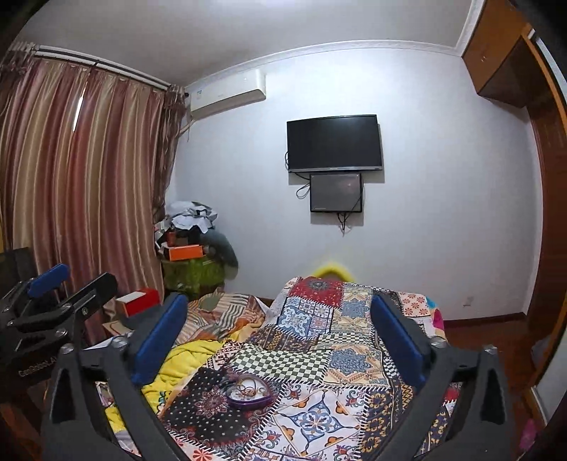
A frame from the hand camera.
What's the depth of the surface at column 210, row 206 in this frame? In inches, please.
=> 80.6 inches
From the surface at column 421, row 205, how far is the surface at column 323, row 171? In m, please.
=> 0.801 metres
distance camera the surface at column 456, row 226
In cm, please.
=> 125.8 centimetres
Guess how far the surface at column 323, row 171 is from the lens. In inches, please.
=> 62.3 inches
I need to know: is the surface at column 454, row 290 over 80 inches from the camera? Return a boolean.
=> false
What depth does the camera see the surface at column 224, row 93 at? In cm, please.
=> 173.9 centimetres
